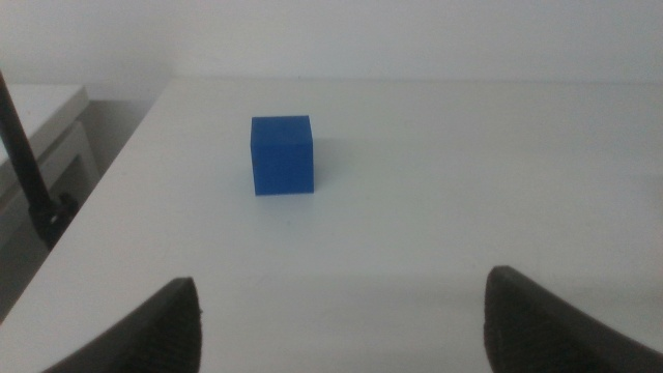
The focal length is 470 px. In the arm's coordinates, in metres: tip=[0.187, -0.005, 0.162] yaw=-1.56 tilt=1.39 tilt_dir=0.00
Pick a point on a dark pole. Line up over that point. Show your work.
Dark pole: pixel (25, 155)
Where the gripper would land: below the picture
Offset right in the picture ≈ -0.280 m
Offset up in the picture ≈ 0.300 m
Picture right, in the arm's axes = (cos(yaw), sin(yaw)) = (cos(-1.56), sin(-1.56)) = (0.011, -1.000)
Picture up, in the arm's axes = (-sin(yaw), cos(yaw)) = (1.000, 0.011)
Move = offset right × picture right + offset up × picture up = -0.280 × (0.011, -1.000) + 0.300 × (1.000, 0.011) = (0.297, 0.283) m
Goal = tip + move = (0.187, -0.005) + (0.297, 0.283) = (0.484, 0.278) m
Distance to move = √(0.297² + 0.283²) = 0.410 m
Lined up before moving (within 0.02 m)? 0.410 ≥ 0.02, so no
